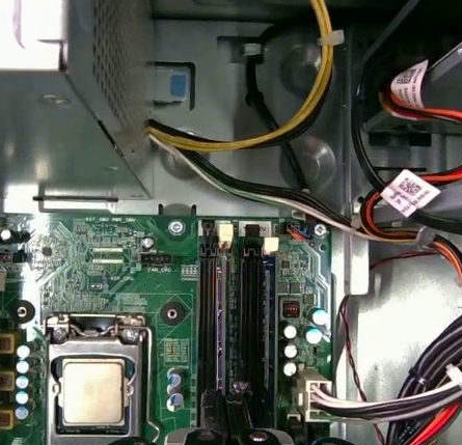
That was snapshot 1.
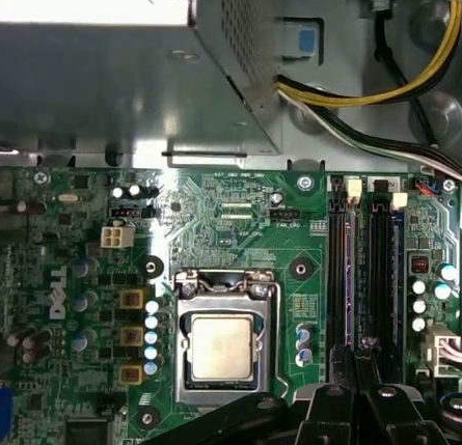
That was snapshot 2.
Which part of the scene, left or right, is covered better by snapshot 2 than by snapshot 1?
left
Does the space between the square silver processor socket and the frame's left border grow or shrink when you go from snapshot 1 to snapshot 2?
grow
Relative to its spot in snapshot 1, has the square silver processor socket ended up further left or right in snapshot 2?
right
